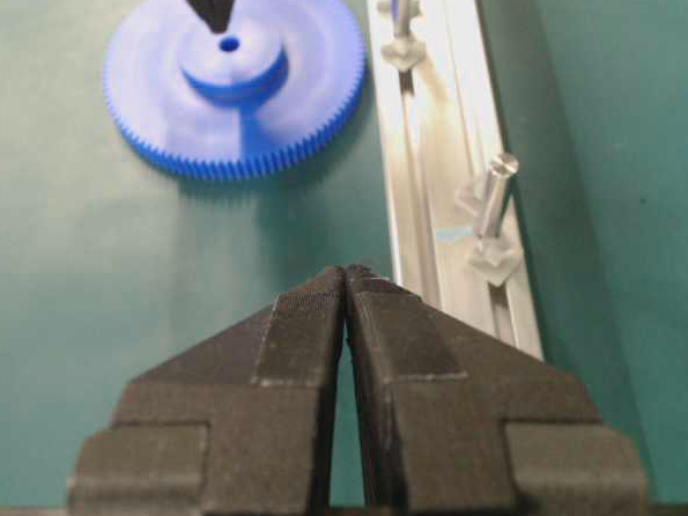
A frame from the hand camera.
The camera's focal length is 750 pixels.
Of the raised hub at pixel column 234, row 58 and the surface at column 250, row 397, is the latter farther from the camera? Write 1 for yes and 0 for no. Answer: 0
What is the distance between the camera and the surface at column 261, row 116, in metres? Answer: I'd say 0.40 m.
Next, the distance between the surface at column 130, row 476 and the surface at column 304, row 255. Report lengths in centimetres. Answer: Approximately 30 cm.
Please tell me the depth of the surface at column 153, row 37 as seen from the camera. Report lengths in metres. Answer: It's about 0.44 m away.
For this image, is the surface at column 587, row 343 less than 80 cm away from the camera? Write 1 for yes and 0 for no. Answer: 1
